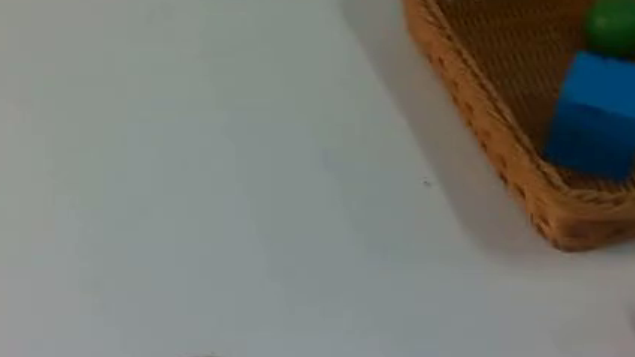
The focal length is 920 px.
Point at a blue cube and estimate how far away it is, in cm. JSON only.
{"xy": [608, 95], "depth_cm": 52.8}
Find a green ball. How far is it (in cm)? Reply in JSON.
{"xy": [617, 18], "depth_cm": 61.7}
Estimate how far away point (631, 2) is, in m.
0.62
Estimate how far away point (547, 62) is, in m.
0.64
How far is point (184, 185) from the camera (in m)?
0.57
